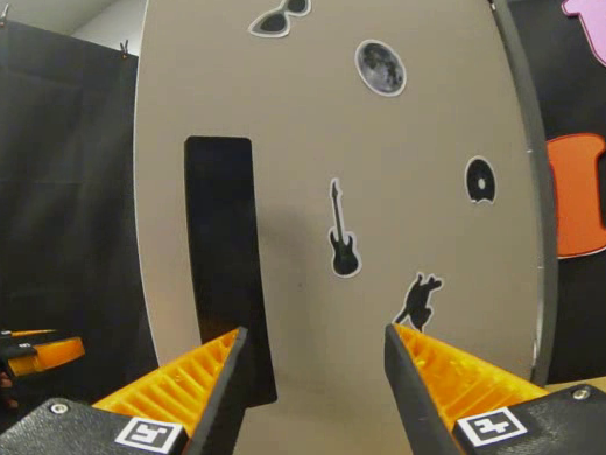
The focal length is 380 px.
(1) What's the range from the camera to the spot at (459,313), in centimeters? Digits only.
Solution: 24.2
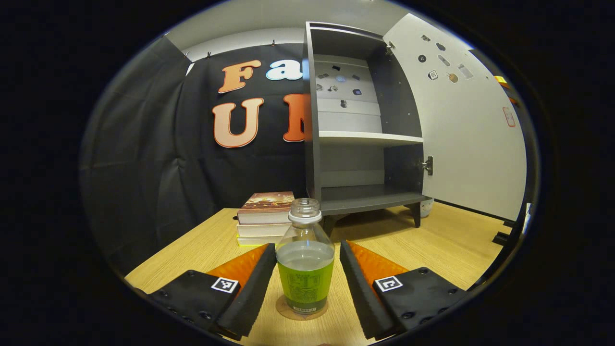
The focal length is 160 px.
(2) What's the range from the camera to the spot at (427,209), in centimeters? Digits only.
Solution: 46.4
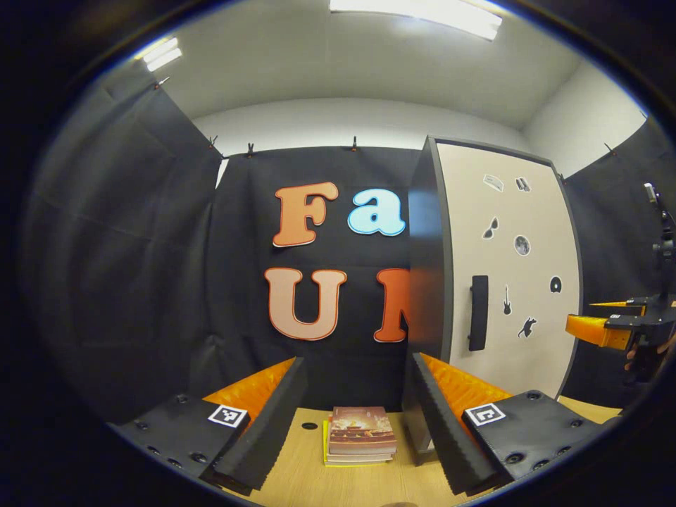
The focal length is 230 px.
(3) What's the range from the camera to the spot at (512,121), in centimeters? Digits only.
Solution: 131.6
